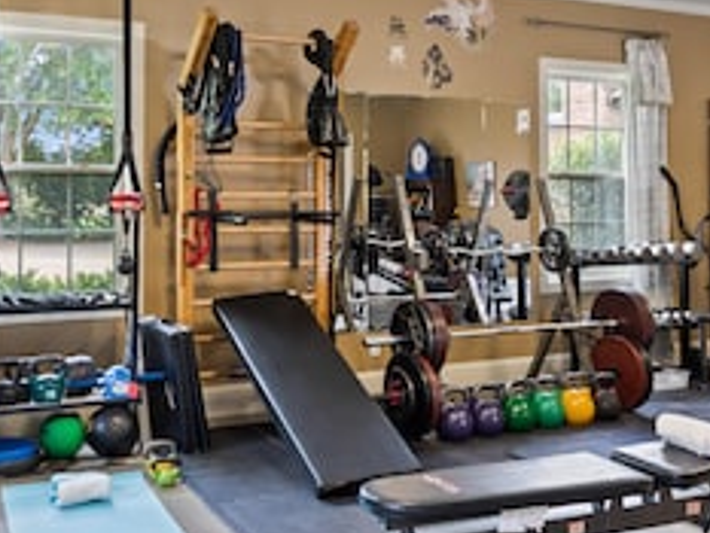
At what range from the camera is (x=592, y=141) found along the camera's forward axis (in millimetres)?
6964

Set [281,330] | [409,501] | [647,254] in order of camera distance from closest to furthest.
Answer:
1. [409,501]
2. [281,330]
3. [647,254]

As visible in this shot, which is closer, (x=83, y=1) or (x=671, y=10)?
(x=83, y=1)

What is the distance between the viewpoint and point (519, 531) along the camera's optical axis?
2.69 m

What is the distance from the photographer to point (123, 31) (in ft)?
15.9

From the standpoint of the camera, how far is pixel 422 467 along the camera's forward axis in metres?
4.52

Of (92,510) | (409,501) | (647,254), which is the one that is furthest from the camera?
(647,254)

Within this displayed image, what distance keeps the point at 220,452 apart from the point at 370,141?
87.8 inches

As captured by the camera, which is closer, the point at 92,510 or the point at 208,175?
the point at 92,510

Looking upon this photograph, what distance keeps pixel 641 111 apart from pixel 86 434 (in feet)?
15.6

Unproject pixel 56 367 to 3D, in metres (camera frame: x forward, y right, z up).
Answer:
(4.64, -1.55, -0.51)

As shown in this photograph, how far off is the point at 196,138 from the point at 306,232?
98 cm

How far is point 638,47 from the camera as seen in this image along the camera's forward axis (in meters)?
6.91

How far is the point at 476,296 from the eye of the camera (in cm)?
618

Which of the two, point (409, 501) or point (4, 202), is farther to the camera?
point (4, 202)

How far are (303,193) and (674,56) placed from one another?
350 cm

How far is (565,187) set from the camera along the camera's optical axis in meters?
6.90

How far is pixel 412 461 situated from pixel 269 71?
2.61 metres

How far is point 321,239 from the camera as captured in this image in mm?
5698

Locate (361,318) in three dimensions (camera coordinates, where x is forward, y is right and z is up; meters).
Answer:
(5.79, 0.02, -0.31)

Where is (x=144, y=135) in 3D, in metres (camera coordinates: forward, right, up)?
(5.31, -1.28, 0.80)

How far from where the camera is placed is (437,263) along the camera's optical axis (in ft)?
19.8

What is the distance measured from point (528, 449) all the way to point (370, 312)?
132 centimetres
